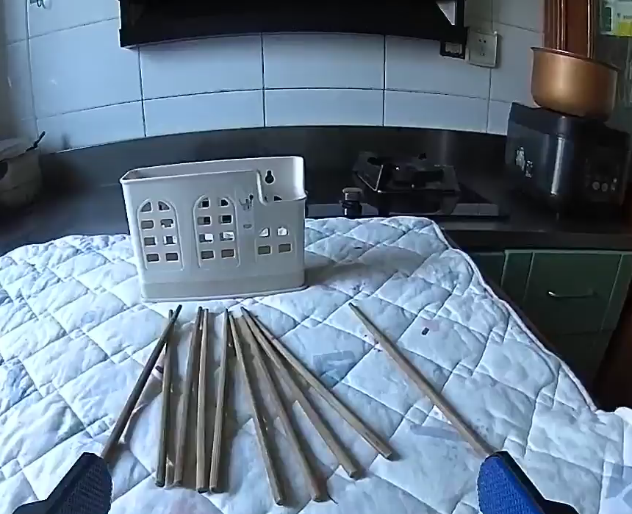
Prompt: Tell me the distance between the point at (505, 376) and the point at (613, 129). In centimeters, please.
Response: approx 77.2 centimetres

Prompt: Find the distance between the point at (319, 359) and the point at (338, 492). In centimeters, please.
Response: Around 14.6 centimetres, point to point.

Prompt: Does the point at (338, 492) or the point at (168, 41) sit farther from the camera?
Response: That's the point at (168, 41).

